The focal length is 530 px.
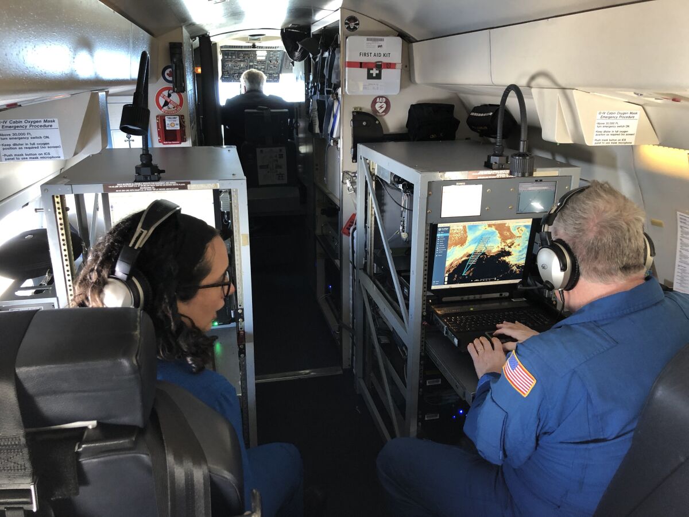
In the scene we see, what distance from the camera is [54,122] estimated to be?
206 cm

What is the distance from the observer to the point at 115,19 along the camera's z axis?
254 cm

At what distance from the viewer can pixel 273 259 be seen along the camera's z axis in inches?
236

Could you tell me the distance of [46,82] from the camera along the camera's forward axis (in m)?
1.51

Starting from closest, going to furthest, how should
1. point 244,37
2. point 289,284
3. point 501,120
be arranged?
1. point 501,120
2. point 289,284
3. point 244,37

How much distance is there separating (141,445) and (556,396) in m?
1.22

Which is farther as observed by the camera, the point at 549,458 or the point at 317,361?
the point at 317,361

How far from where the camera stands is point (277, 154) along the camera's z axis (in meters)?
5.62

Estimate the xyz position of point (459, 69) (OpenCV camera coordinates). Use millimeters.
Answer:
(633, -1040, 2889)

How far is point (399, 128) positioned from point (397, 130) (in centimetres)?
2

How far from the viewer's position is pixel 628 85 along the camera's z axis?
1701mm

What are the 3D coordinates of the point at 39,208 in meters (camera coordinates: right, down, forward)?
(-2.23, -0.37, 3.85)

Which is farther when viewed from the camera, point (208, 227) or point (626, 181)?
point (626, 181)

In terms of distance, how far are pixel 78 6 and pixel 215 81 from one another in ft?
16.0

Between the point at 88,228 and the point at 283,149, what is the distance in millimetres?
2780

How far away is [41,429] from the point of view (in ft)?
2.73

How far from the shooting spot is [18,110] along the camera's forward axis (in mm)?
2020

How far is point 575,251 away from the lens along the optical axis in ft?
5.84

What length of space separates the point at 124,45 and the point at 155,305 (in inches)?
70.5

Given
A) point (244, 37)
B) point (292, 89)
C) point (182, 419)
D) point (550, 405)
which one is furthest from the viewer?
point (292, 89)

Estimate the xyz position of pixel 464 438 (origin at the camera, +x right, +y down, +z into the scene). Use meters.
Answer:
(0.64, 0.95, 2.79)

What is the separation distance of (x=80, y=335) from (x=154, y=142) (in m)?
4.07

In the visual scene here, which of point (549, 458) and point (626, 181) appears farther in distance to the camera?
point (626, 181)
